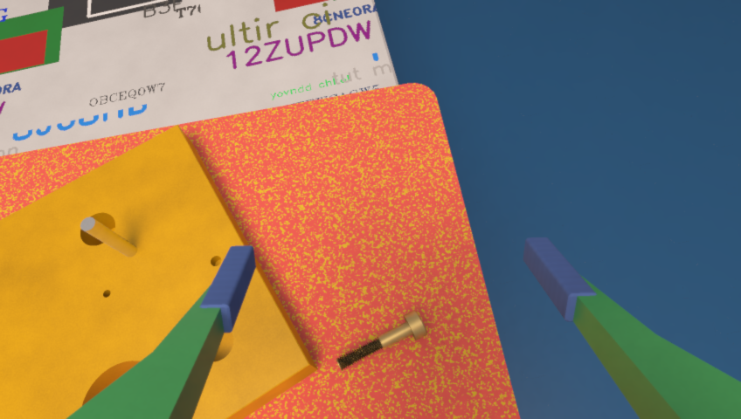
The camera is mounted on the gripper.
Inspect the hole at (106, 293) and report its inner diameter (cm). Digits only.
0.4
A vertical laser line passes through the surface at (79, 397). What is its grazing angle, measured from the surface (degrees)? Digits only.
88
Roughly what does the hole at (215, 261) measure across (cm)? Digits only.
0.6
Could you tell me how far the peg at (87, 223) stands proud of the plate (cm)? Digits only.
4.2
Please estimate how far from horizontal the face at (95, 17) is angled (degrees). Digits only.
0
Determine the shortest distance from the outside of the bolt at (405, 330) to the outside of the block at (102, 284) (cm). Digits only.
1.2
